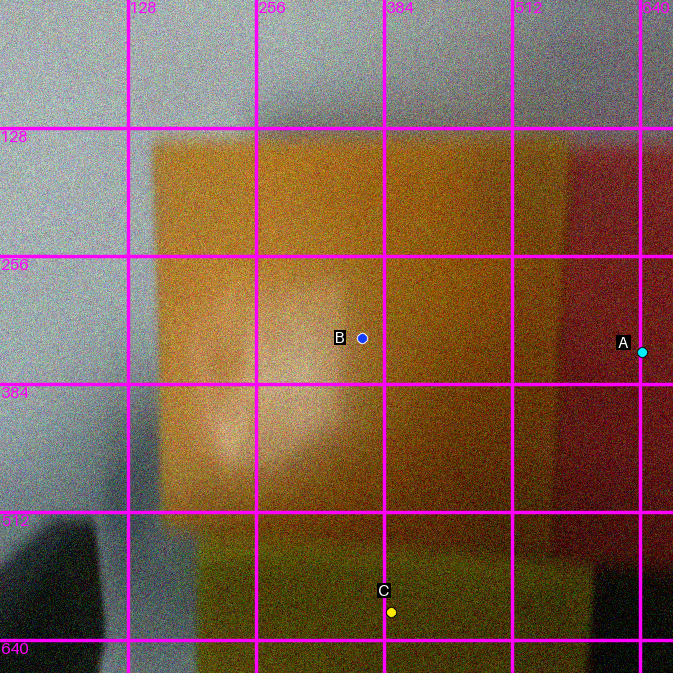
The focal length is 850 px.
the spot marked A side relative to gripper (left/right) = right
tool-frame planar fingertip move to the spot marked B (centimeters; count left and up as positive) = (-0.6, 3.8)
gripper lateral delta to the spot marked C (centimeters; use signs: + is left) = -0.9
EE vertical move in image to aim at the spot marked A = up
